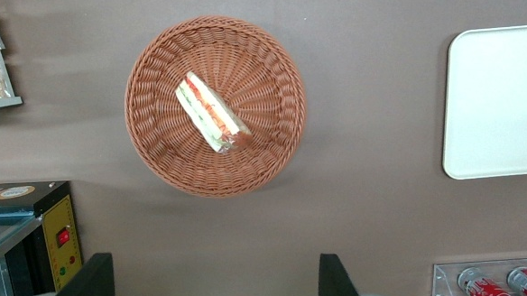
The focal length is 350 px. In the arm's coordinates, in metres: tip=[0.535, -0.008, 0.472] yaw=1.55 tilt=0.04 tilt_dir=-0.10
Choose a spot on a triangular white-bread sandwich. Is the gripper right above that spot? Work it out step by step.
Triangular white-bread sandwich: pixel (210, 114)
Going straight down, the gripper lands at: (235, 135)
Error right in the picture ≈ -0.038 m
Error up in the picture ≈ 0.027 m
Picture right, in the arm's axes = (cos(yaw), sin(yaw)) = (cos(1.55), sin(1.55)) = (0.021, 1.000)
Picture up, in the arm's axes = (-sin(yaw), cos(yaw)) = (-1.000, 0.021)
Move = error right × picture right + error up × picture up = -0.038 × (0.021, 1.000) + 0.027 × (-1.000, 0.021) = (-0.028, -0.037) m
Goal = tip + move = (0.535, -0.008) + (-0.028, -0.037) = (0.507, -0.045) m
Length of the move = √((-0.028)² + (-0.037)²) = 0.046 m
Lined up (within 0.02 m)? 0.046 ≥ 0.02, so no
